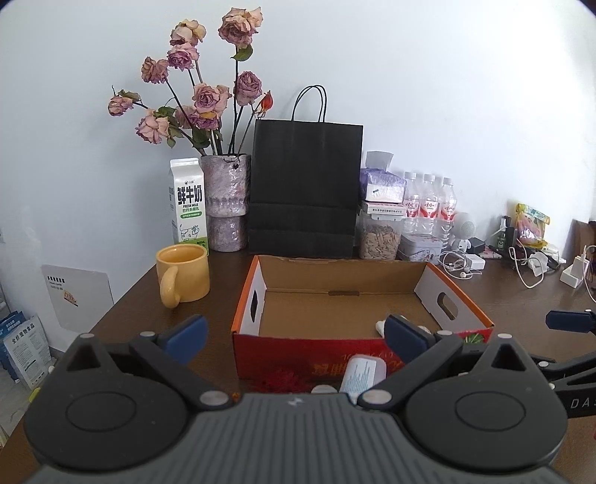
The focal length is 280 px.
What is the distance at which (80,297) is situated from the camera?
2.796 ft

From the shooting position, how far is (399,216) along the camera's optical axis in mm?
611

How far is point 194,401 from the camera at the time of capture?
56 millimetres

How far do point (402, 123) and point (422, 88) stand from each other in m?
0.130

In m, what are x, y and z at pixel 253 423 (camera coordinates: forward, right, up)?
(0.050, -0.009, -0.037)

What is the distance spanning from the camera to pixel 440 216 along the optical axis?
2.313 feet

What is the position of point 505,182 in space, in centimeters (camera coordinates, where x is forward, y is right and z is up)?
(71.0, 69.0, 21.7)

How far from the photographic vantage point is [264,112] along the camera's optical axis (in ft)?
1.546

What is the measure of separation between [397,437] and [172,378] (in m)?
0.059

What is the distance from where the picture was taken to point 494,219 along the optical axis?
2.468 feet

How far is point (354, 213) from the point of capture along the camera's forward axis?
634mm

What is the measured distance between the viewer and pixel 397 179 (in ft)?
1.957

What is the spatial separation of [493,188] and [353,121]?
508 mm

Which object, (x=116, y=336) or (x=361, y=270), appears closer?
(x=116, y=336)

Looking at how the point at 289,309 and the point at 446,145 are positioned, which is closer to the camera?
the point at 289,309

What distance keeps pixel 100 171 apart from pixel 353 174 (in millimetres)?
766

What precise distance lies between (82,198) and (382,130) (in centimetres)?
97.0

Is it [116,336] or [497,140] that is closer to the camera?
[116,336]

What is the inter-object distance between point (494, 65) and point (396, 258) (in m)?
0.733

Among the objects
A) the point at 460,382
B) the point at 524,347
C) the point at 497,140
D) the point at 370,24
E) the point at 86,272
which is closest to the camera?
the point at 460,382

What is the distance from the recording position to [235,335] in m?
0.269

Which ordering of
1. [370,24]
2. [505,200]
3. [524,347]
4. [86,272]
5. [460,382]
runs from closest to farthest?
[460,382] → [524,347] → [370,24] → [505,200] → [86,272]

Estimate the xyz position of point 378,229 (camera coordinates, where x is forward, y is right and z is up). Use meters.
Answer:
(0.651, 0.197, 0.046)
